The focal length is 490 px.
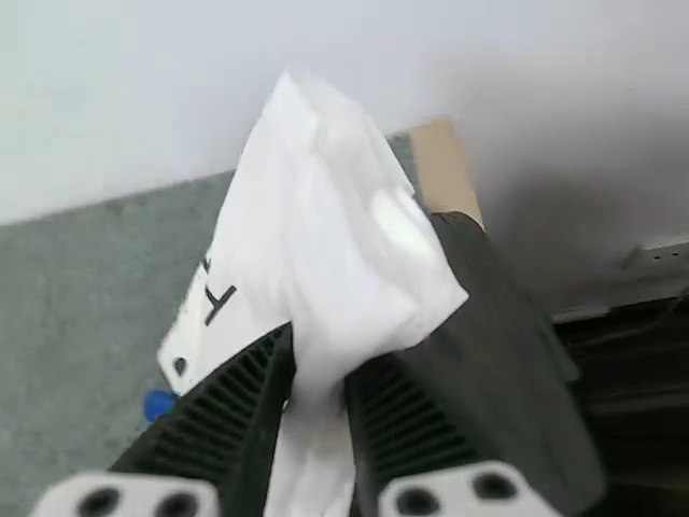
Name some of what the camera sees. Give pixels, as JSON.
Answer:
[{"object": "crumpled white shirt", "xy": [324, 238]}]

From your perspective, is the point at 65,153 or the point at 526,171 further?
the point at 526,171

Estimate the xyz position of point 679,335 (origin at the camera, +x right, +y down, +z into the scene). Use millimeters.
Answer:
(612, 150, 877)

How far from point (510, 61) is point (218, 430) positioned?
0.336m

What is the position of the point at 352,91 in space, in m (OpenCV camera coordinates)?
(0.010, -0.117, 0.355)

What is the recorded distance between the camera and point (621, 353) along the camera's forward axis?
2.911ft

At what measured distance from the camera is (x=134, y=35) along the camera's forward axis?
30.6 centimetres

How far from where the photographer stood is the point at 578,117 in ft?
1.337

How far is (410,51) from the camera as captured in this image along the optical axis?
0.329m

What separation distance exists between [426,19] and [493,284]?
17.1cm

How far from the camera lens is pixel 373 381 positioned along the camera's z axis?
0.106m

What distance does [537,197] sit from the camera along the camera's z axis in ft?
1.715

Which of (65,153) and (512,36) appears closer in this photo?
(512,36)

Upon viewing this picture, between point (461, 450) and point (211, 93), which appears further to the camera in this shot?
point (211, 93)

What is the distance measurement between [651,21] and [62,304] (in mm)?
472

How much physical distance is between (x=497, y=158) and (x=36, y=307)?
16.27 inches

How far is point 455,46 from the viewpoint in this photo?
329 millimetres

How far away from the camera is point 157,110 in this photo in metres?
0.362
